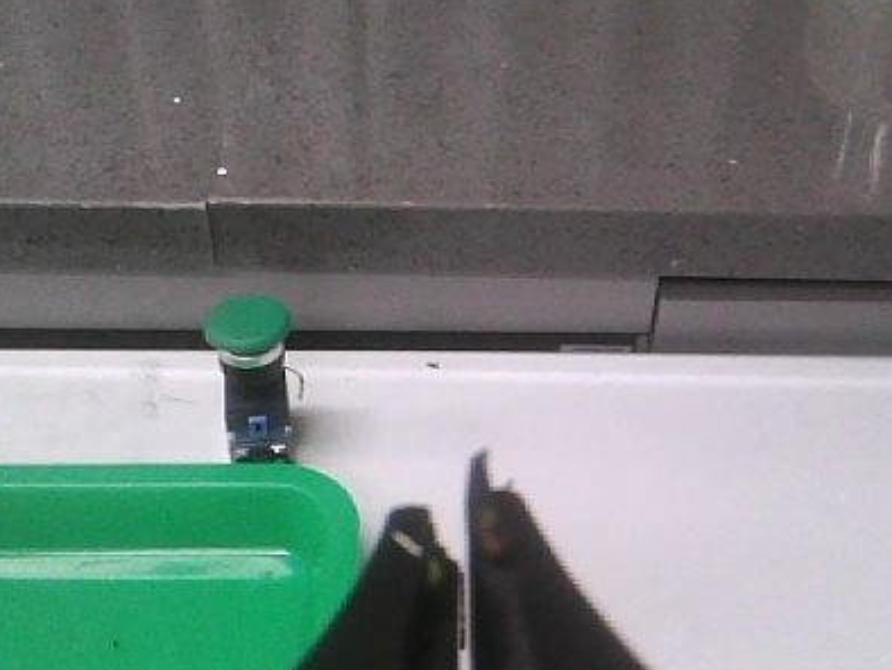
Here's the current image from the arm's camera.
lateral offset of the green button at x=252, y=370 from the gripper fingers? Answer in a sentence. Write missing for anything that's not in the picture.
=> Compared with the fingertips, the green button at x=252, y=370 sits off to the side by 88 mm left.
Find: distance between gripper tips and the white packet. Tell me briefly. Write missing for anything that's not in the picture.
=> missing
